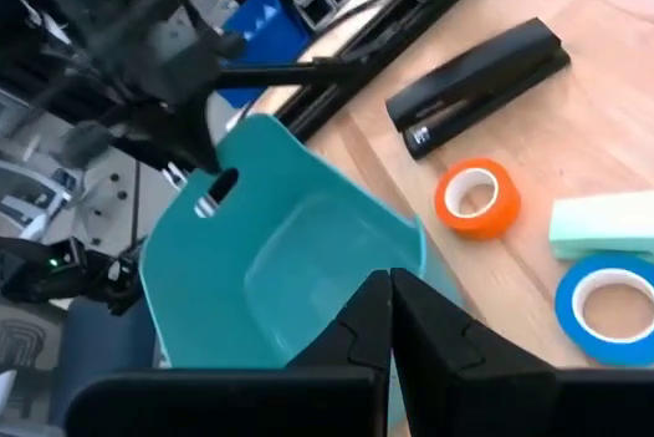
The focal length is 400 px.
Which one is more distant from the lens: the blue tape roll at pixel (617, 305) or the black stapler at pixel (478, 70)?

the black stapler

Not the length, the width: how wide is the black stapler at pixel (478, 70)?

5.9 cm

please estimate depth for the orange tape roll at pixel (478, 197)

33.4 cm

